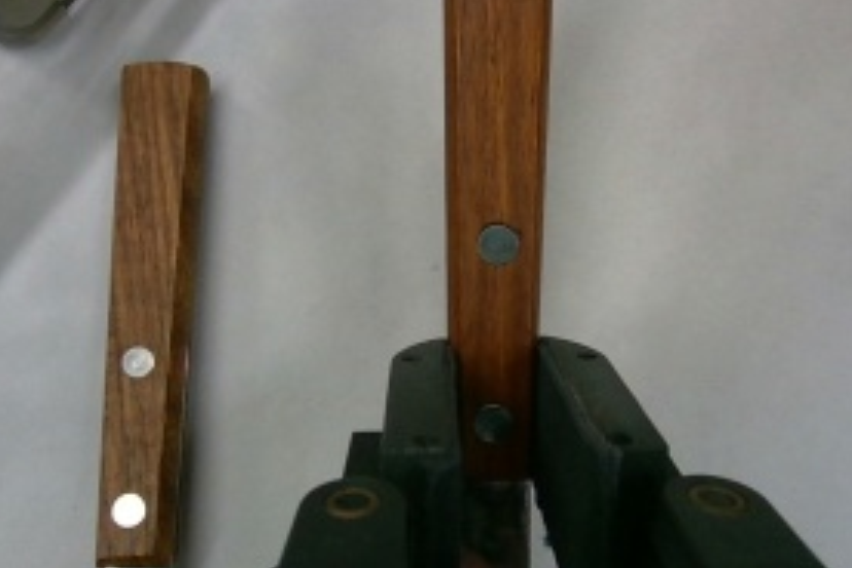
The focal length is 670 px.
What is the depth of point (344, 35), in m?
0.144
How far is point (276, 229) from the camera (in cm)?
13.9
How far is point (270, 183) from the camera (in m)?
0.140
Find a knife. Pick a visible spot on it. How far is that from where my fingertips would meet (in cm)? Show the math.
Where the fingertips would meet: pixel (494, 393), depth ≈ 11.4 cm
Knife: pixel (162, 87), depth ≈ 13.1 cm
Forward = object depth - fingertip depth = 13.1 - 11.4 = 1.7 cm
Right of the fingertips ≈ -6.4 cm
Down from the fingertips ≈ -5.9 cm
Straight-line distance = √(forward² + right² + down²) = √(1.7² + (-6.4)² + (-5.9)²) = 8.9 cm
